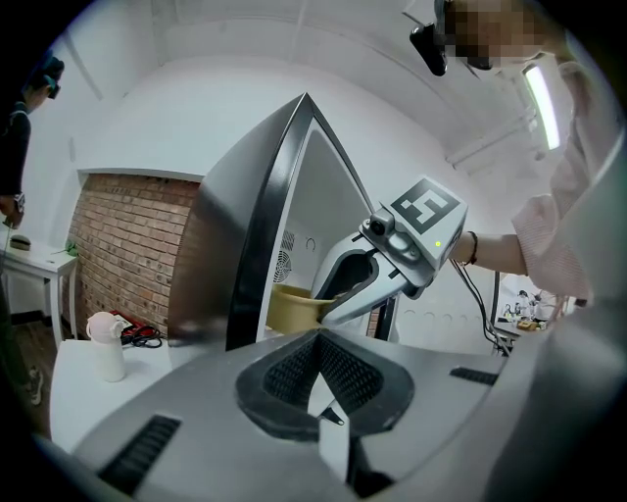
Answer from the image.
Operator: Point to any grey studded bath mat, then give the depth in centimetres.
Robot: I can't find the grey studded bath mat in this picture.
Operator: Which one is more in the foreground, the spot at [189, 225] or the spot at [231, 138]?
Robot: the spot at [189, 225]
